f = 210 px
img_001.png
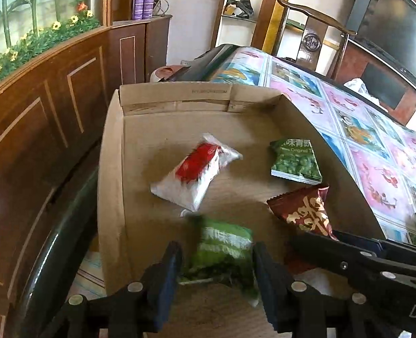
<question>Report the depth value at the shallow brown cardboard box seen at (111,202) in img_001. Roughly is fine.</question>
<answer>The depth is 125 millimetres.</answer>
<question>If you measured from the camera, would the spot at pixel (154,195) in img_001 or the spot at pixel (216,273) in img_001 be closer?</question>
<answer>That's the spot at pixel (216,273) in img_001.</answer>
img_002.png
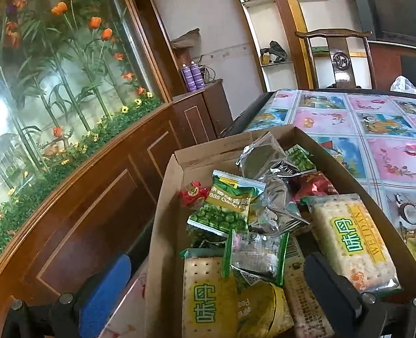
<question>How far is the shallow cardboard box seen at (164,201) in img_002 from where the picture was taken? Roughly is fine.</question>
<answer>The shallow cardboard box seen at (164,201) in img_002 sits about 242 millimetres away.</answer>
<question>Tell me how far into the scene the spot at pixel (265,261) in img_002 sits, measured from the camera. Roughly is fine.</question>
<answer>Roughly 131 millimetres.</answer>
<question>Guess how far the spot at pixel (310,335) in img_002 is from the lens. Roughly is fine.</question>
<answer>Depth: 87 millimetres.</answer>
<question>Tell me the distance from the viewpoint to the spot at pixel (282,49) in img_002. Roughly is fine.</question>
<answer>The camera is 1293 millimetres from the spot at pixel (282,49) in img_002.</answer>
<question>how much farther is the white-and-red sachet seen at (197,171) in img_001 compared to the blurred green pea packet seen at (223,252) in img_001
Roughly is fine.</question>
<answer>Close to 53 millimetres.</answer>
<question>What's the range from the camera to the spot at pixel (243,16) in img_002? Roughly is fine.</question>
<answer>Estimated at 1139 millimetres.</answer>
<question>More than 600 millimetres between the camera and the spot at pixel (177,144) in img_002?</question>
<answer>yes</answer>
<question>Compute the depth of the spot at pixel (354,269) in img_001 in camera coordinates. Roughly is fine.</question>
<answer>Close to 76 millimetres.</answer>
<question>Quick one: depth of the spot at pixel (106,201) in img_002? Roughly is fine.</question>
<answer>Somewhere near 874 millimetres.</answer>
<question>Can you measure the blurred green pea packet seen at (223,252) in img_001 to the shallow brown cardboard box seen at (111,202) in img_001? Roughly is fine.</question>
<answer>About 80 millimetres, straight-line.</answer>
